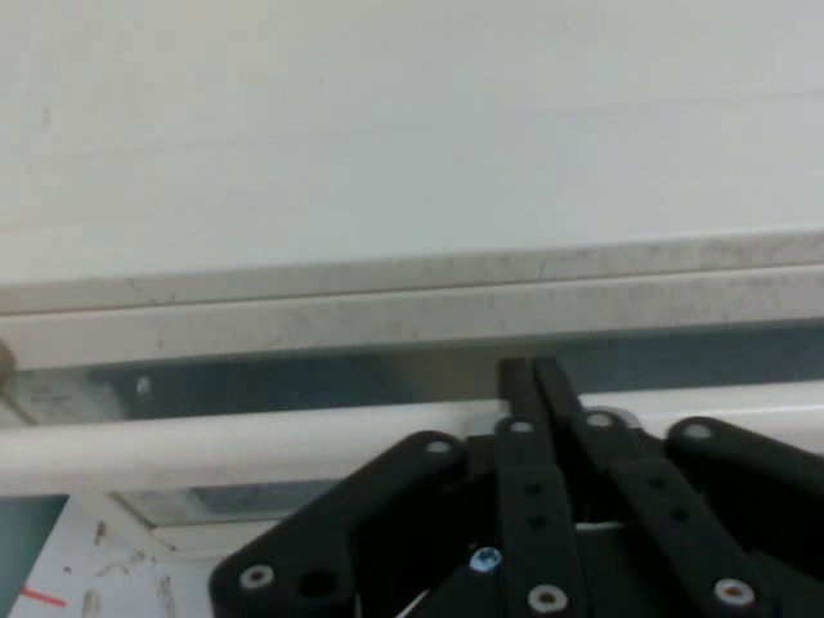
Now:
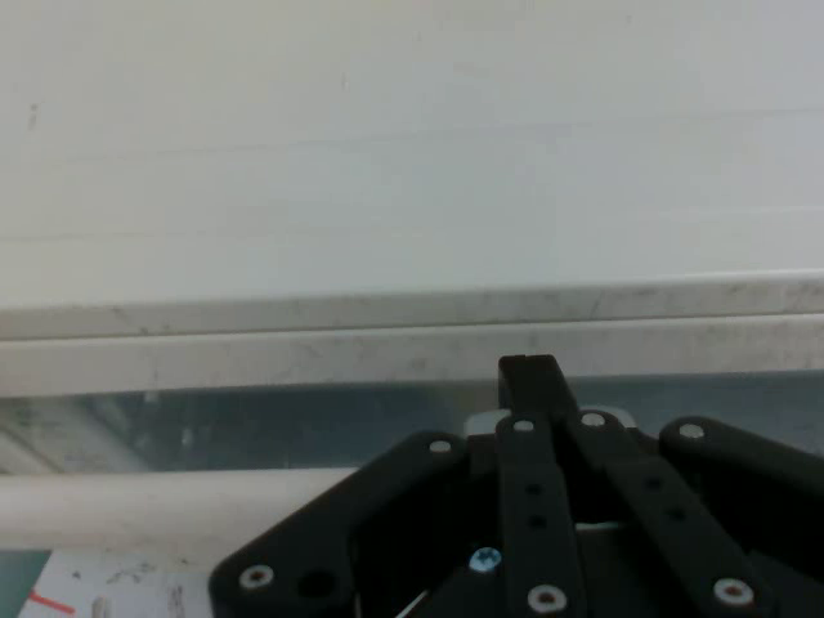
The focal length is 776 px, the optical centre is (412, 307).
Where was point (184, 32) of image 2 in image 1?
[178, 43]
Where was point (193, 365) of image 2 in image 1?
[195, 333]
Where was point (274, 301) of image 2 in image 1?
[269, 270]
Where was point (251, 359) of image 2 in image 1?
[247, 326]
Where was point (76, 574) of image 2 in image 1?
[67, 569]
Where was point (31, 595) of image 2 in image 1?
[23, 590]
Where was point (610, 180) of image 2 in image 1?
[556, 162]
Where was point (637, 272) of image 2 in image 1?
[580, 237]
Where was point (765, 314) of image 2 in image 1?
[689, 272]
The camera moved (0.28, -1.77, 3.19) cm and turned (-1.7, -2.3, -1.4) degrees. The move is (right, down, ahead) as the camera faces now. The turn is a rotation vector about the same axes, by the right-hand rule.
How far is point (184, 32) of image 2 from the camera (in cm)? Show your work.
Match in image 1: (178, 43)
Lens distortion: small
Without the rotation = (178, 43) rotated by (1.7, 2.3, 1.4) degrees = (216, 15)
Parallax in x = 216 − 184 = 32 px
Pixels from centre = 216 − 412 = -196 px
Depth = (focal length × move right − pixels from centre × move ahead) / parallax = (776 × 0.28 − (-196) × 3.19) / 32 = (217.28 − (-625.24)) / 32 = 842.52 / 32 = 26.3 cm
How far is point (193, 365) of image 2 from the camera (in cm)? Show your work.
Match in image 1: (195, 333)
Lens distortion: small
Without the rotation = (195, 333) rotated by (1.7, 2.3, 1.4) degrees = (228, 305)
Parallax in y = 305 − 365 = -60 px
Pixels from centre = 305 − 307 = -2 px
Depth = (focal length × move down − pixels from centre × move ahead) / parallax = (776 × (-1.77) − (-2) × 3.19) / (-60) = (-1373.52 − (-6.38)) / (-60) = -1367.14 / (-60) = 22.8 cm
